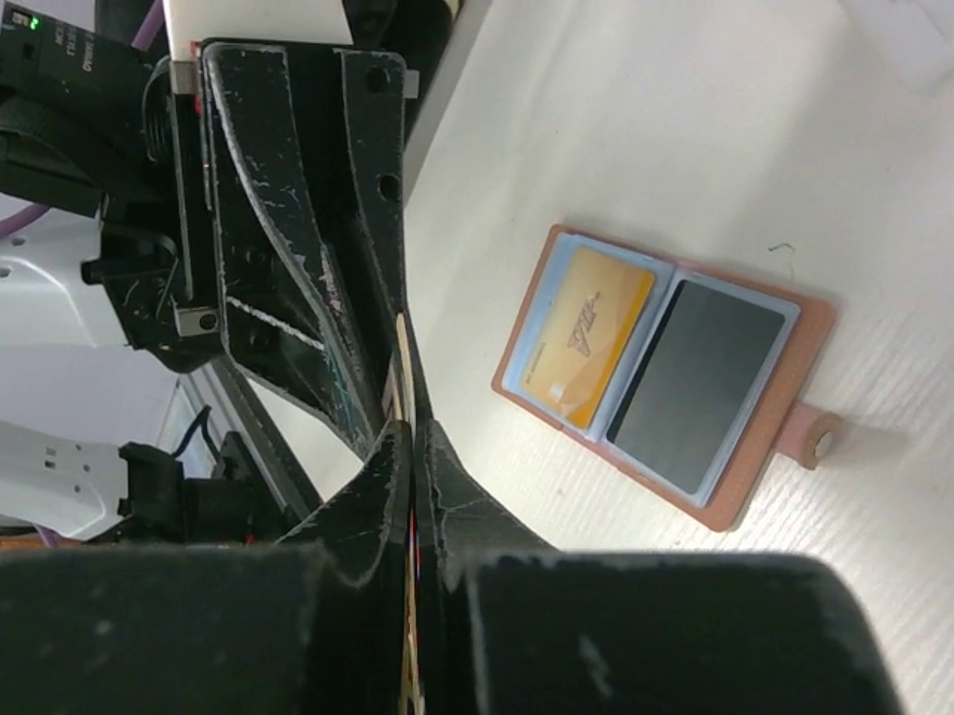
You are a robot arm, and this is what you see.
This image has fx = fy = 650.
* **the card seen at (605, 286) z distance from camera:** 0.334 meters.
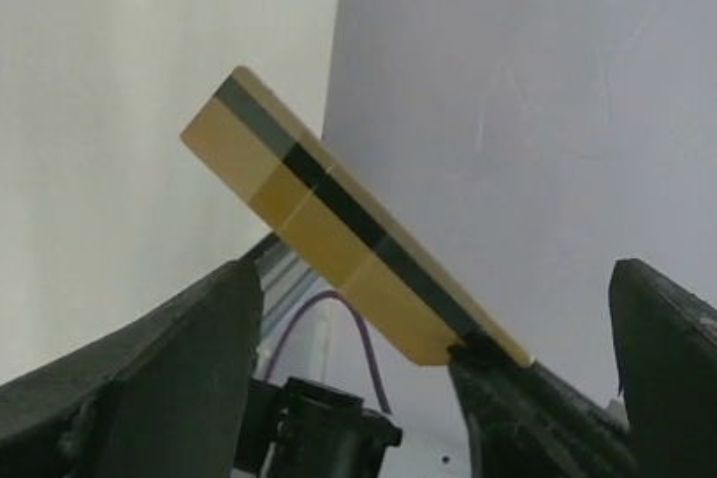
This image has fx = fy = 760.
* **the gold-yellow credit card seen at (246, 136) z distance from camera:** 0.157 meters.
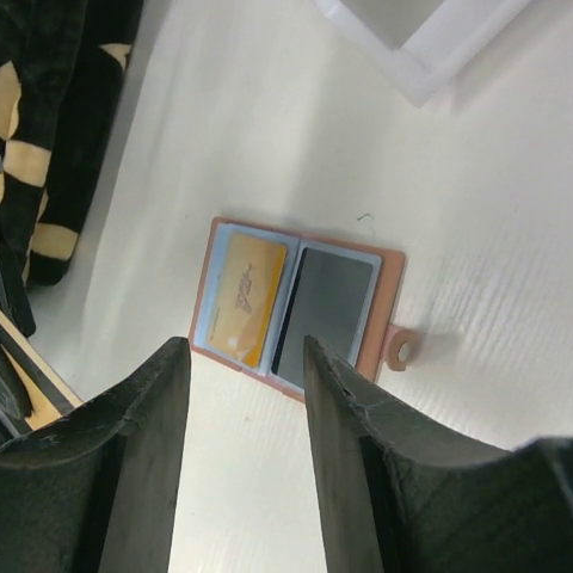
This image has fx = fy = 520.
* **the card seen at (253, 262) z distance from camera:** 0.361 meters.
